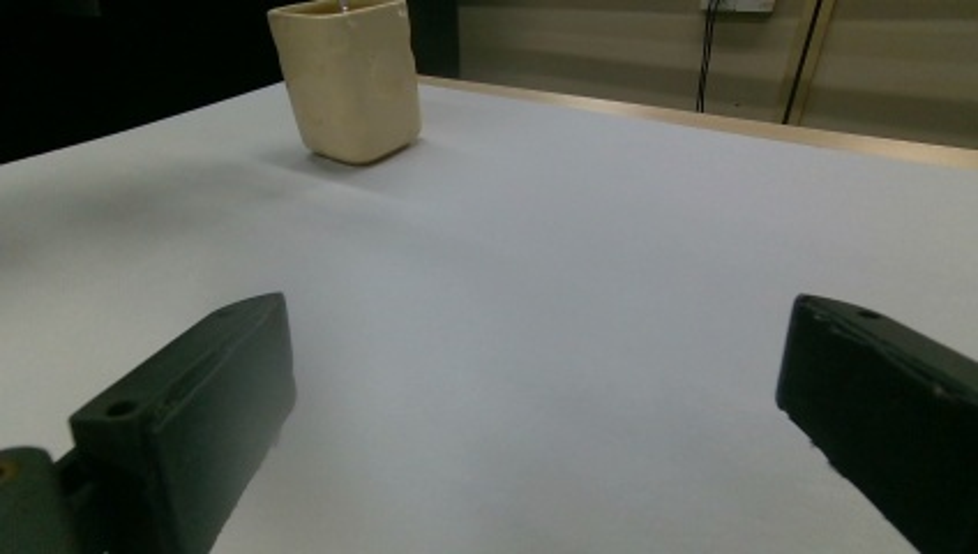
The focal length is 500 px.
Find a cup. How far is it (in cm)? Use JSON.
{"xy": [340, 42], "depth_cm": 33.7}
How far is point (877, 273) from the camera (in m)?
0.24
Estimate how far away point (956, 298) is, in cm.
22.3
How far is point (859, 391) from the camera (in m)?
0.07
